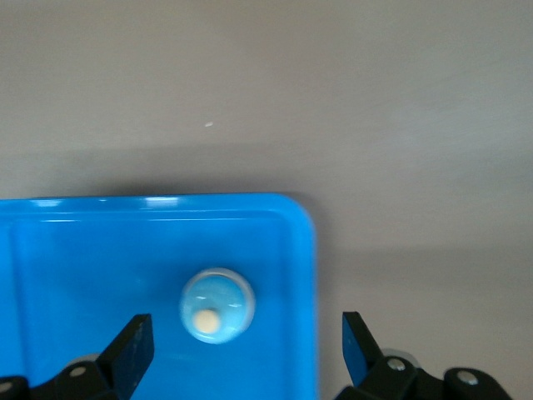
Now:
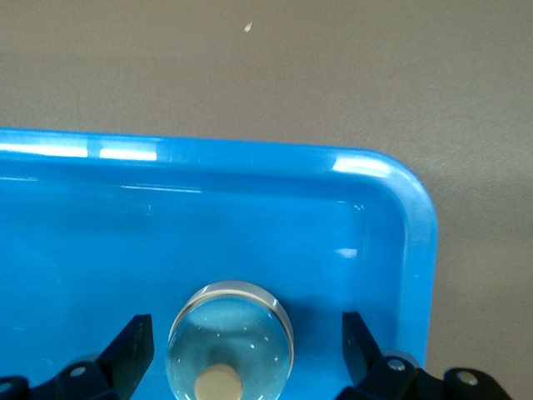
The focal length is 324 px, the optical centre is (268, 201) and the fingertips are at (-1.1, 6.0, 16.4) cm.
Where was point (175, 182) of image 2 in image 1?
[175, 216]
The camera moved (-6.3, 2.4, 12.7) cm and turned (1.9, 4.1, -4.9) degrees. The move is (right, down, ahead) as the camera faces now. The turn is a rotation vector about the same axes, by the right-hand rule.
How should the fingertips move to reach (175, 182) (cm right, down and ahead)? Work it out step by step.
In image 1: (175, 216)
Lens distortion: small
With the camera's turn undone = (175, 216) rotated by (-1.9, -4.1, 4.9) degrees = (148, 218)
Shift in y = 218 - 182 = 36 px
Pixels from centre = 218 - 201 = 17 px
Depth = (focal length × move down - pixels from centre × move ahead) / shift = (324 × 2.4 - 17 × 12.7) / 36 = (777.6 - 215.9) / 36 = 561.7 / 36 = 15.6 cm
Right of the camera = (x - centre x) × depth / focal length = (175 - 268) × 15.6 / 324 = -4.5 cm
Down from the camera = (y - centre y) × depth / focal length = (182 - 201) × 15.6 / 324 = -0.9 cm
From the fingertips = (right, down, depth) - fingertips = (-4.5, -0.9, 15.6) - (-1.1, 6.0, 16.4) = (-3.4, -6.9, -0.8) cm
Between the fingers? no
